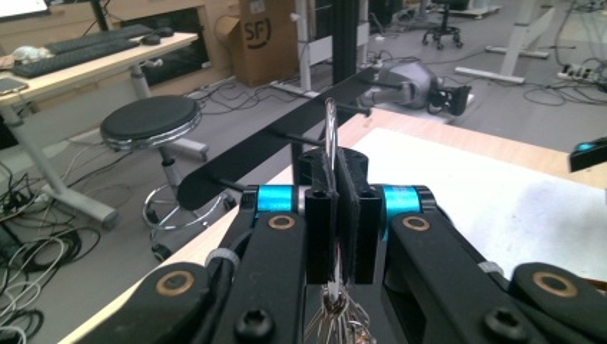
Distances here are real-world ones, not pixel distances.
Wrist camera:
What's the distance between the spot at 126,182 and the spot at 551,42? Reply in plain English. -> The direct distance between the spot at 126,182 and the spot at 551,42 works out to 357.8 cm.
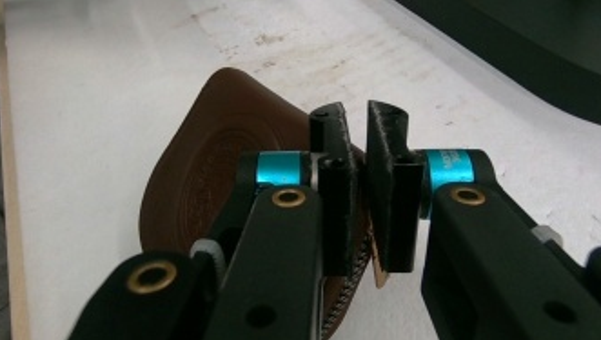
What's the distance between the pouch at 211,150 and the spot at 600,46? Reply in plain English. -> The direct distance between the pouch at 211,150 and the spot at 600,46 works out to 26.9 cm.
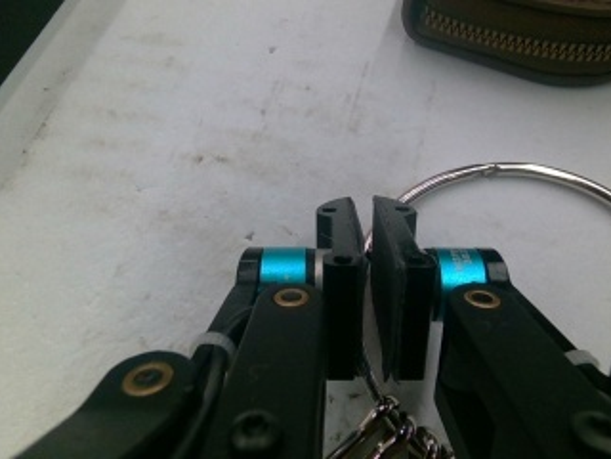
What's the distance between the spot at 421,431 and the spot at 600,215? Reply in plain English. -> The direct distance between the spot at 421,431 and the spot at 600,215 works out to 7.7 cm.
